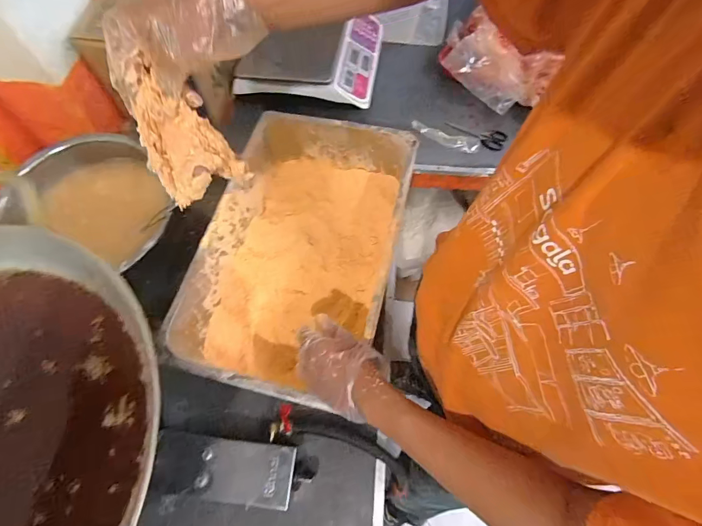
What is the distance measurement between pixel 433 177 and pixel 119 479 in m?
0.810

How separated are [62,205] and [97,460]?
0.501 metres

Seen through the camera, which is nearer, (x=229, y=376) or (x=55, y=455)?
(x=55, y=455)

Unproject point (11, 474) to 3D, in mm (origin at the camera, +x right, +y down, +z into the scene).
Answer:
(-385, 240, 442)

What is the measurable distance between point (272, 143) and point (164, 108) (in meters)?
0.435

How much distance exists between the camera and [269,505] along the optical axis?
1.887 ft

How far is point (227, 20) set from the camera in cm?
35.2

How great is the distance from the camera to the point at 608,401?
0.849ft

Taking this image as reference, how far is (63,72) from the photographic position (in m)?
0.818

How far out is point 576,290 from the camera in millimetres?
284

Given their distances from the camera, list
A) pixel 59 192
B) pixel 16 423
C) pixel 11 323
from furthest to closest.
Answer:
pixel 59 192, pixel 11 323, pixel 16 423

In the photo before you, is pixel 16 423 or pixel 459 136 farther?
pixel 459 136

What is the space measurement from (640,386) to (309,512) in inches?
22.27

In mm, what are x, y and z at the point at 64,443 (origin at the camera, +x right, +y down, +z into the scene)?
(-327, 206, 445)

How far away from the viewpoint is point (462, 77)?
962 mm

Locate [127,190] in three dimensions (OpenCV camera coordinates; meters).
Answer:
(-0.433, -0.141, 0.755)

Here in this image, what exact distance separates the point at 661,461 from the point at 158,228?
0.750m

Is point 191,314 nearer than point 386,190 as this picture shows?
Yes

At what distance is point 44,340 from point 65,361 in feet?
0.156

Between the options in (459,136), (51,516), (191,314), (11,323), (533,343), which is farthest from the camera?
(459,136)

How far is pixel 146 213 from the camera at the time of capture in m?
0.734

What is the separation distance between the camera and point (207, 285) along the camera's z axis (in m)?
0.695

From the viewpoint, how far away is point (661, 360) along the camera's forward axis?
215 mm
